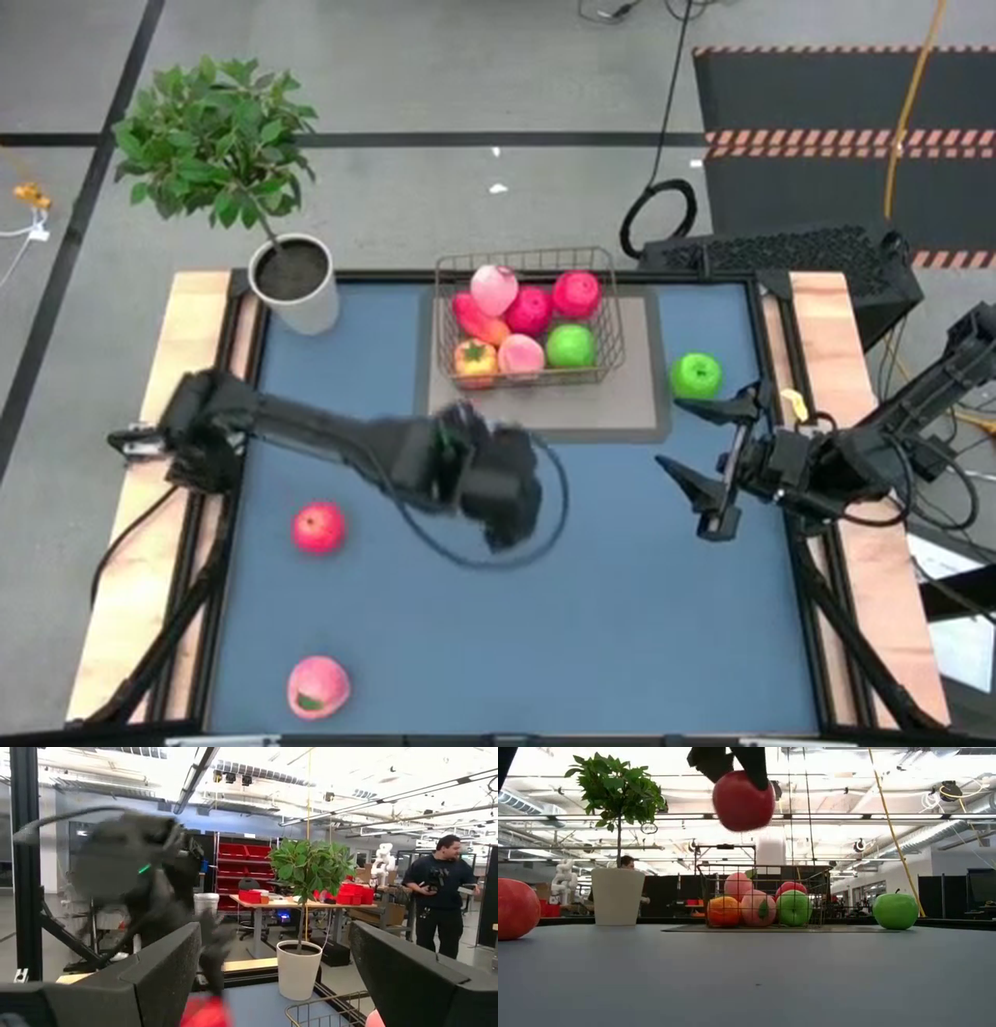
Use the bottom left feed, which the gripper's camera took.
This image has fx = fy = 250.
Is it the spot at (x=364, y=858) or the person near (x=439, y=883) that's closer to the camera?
person near (x=439, y=883)

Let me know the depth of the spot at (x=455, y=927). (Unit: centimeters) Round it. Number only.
249

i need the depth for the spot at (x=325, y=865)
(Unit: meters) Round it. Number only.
0.66

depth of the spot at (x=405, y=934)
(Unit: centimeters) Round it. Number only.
347

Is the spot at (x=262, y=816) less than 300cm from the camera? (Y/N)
N

